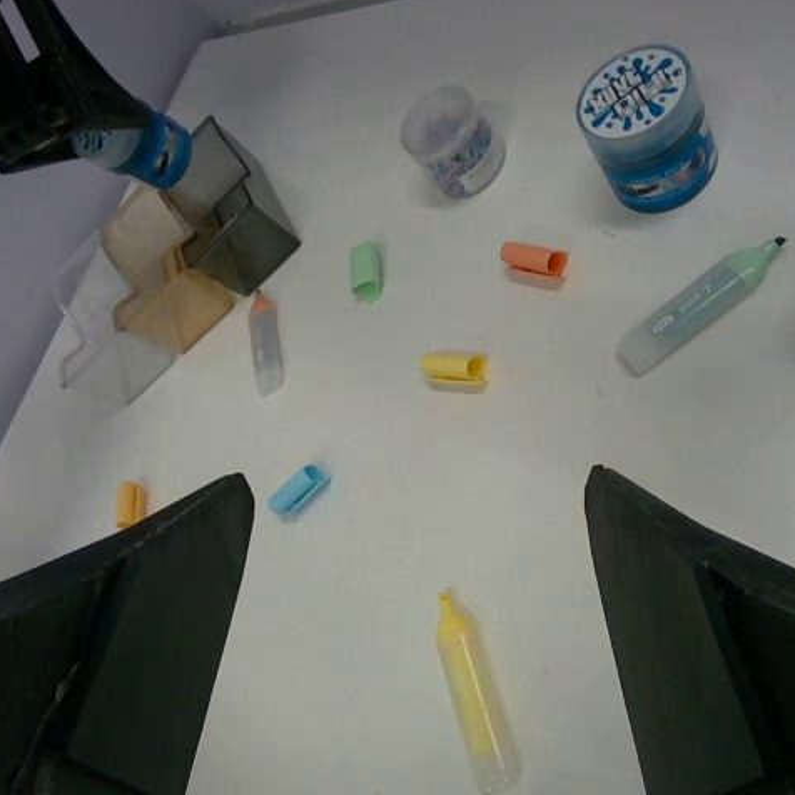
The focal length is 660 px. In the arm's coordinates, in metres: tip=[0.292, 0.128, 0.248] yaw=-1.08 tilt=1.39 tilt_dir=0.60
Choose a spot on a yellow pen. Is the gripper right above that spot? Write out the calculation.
Yellow pen: pixel (471, 687)
Going straight down, the gripper lands at: (668, 622)
Error right in the image ≈ -0.107 m
Error up in the image ≈ -0.024 m
Image right, in the arm's axes = (cos(yaw), sin(yaw)) = (cos(-1.08), sin(-1.08)) = (0.471, -0.882)
Image up, in the arm's axes = (-sin(yaw), cos(yaw)) = (0.882, 0.471)
Move = error right * image right + error up * image up = -0.107 * (0.471, -0.882) + (-0.024) * (0.882, 0.471) = (-0.072, 0.083) m
New position = tip + move = (0.292, 0.128) + (-0.072, 0.083) = (0.220, 0.211) m
Distance to move = sqrt((-0.072)^2 + 0.083^2) = 0.110 m
Lined up (within 0.02 m)? 0.110 >= 0.02, so no
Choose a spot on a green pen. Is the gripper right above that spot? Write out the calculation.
Green pen: pixel (697, 306)
Going straight down, the gripper lands at: (668, 622)
Error right in the image ≈ 0.046 m
Error up in the image ≈ 0.157 m
Image right, in the arm's axes = (cos(yaw), sin(yaw)) = (cos(-1.08), sin(-1.08)) = (0.471, -0.882)
Image up, in the arm's axes = (-sin(yaw), cos(yaw)) = (0.882, 0.471)
Move = error right * image right + error up * image up = 0.046 * (0.471, -0.882) + 0.157 * (0.882, 0.471) = (0.160, 0.033) m
New position = tip + move = (0.292, 0.128) + (0.160, 0.033) = (0.452, 0.161) m
Distance to move = sqrt(0.160^2 + 0.033^2) = 0.163 m
Lined up (within 0.02 m)? 0.163 >= 0.02, so no
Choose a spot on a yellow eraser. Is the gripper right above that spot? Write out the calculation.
Yellow eraser: pixel (455, 366)
Going straight down, the gripper lands at: (668, 622)
Error right in the image ≈ -0.101 m
Error up in the image ≈ 0.162 m
Image right, in the arm's axes = (cos(yaw), sin(yaw)) = (cos(-1.08), sin(-1.08)) = (0.471, -0.882)
Image up, in the arm's axes = (-sin(yaw), cos(yaw)) = (0.882, 0.471)
Move = error right * image right + error up * image up = -0.101 * (0.471, -0.882) + 0.162 * (0.882, 0.471) = (0.095, 0.165) m
New position = tip + move = (0.292, 0.128) + (0.095, 0.165) = (0.387, 0.293) m
Distance to move = sqrt(0.095^2 + 0.165^2) = 0.190 m
Lined up (within 0.02 m)? 0.190 >= 0.02, so no
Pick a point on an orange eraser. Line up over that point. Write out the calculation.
Orange eraser: pixel (533, 259)
Going straight down, the gripper lands at: (668, 622)
Error right in the image ≈ -0.040 m
Error up in the image ≈ 0.219 m
Image right, in the arm's axes = (cos(yaw), sin(yaw)) = (cos(-1.08), sin(-1.08)) = (0.471, -0.882)
Image up, in the arm's axes = (-sin(yaw), cos(yaw)) = (0.882, 0.471)
Move = error right * image right + error up * image up = -0.040 * (0.471, -0.882) + 0.219 * (0.882, 0.471) = (0.174, 0.138) m
New position = tip + move = (0.292, 0.128) + (0.174, 0.138) = (0.466, 0.266) m
Distance to move = sqrt(0.174^2 + 0.138^2) = 0.222 m
Lined up to begin with (within 0.02 m)? 0.222 >= 0.02, so no
